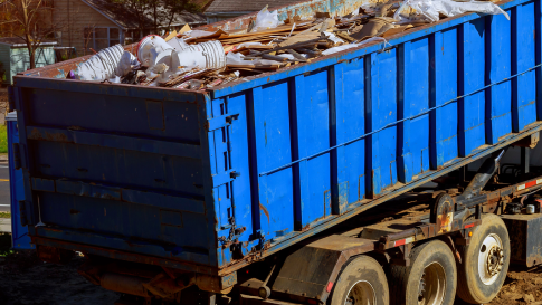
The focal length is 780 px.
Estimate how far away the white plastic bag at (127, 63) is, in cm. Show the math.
Endpoints: (127, 51), (117, 75)
Actual size ≈ 25.3 cm
Apparent size = √((127 − 117)² + (75 − 51)²) = 26 px
Depth = focal length × actual size / apparent size = 780 × 25.3 / 26 = 759.0 cm
